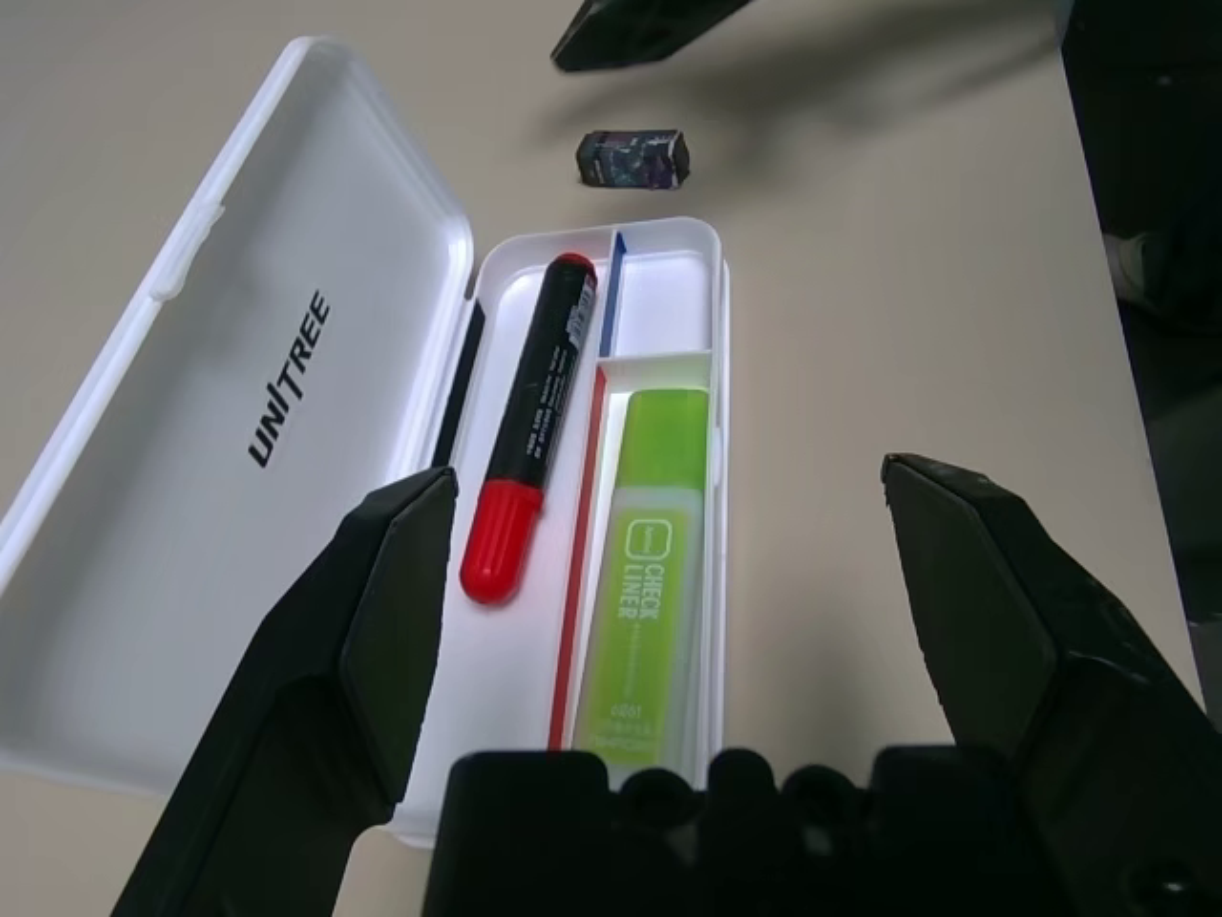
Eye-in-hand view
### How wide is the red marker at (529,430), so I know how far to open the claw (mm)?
17 mm.

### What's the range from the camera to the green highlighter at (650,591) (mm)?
185 mm.

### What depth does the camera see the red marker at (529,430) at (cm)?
21.8 cm.

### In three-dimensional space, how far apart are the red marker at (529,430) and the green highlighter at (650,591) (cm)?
6.2 cm.

